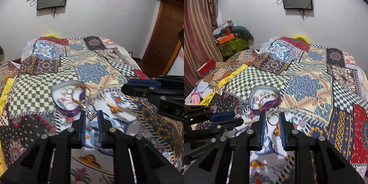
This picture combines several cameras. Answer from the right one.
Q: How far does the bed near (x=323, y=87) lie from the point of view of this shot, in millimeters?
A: Close to 264 millimeters.
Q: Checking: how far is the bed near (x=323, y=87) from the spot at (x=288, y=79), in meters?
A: Around 0.140 meters.
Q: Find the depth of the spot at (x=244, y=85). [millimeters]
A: 344 millimeters, roughly.
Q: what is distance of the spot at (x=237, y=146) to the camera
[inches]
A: Its depth is about 2.2 inches.
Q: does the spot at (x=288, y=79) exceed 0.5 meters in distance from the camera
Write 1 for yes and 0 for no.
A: 0
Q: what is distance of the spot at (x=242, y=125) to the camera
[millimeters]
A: Maybe 222 millimeters.
